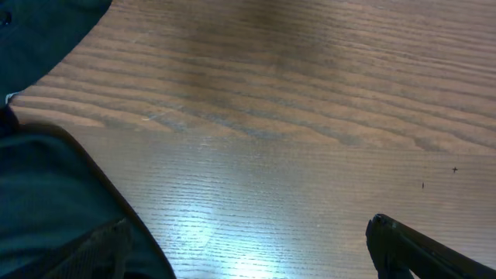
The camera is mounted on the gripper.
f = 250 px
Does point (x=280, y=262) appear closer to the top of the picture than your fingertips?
no

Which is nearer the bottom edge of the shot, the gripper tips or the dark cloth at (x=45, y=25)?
the gripper tips

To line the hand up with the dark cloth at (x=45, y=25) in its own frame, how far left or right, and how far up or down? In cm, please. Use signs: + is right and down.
[-17.0, -6.6]

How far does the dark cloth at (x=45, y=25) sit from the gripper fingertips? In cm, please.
24.1

